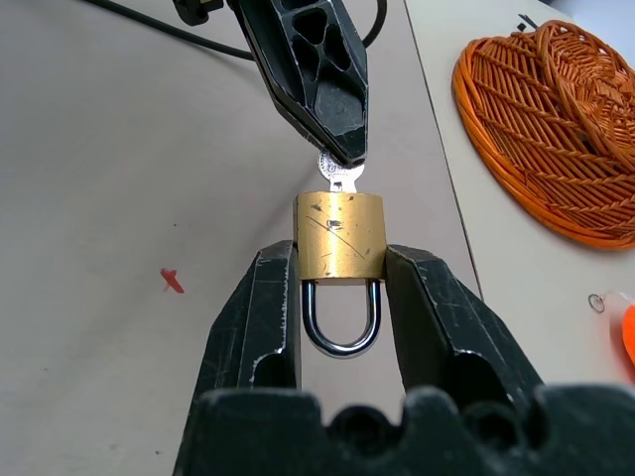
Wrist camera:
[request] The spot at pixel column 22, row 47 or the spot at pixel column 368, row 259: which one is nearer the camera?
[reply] The spot at pixel column 368, row 259
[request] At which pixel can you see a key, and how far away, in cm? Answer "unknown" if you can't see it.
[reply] column 339, row 175, 11.7 cm
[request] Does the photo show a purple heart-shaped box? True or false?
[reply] False
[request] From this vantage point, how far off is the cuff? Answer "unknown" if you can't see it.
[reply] unknown
